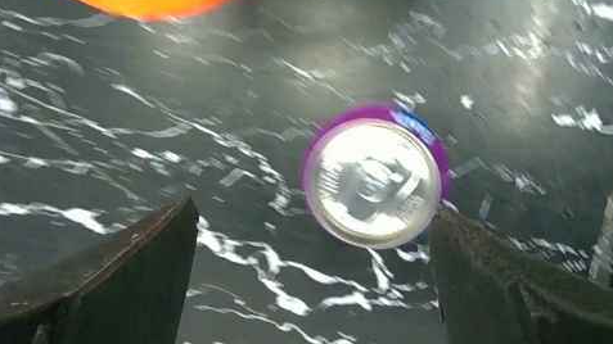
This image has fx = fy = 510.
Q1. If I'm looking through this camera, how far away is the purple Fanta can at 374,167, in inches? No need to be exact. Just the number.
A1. 8

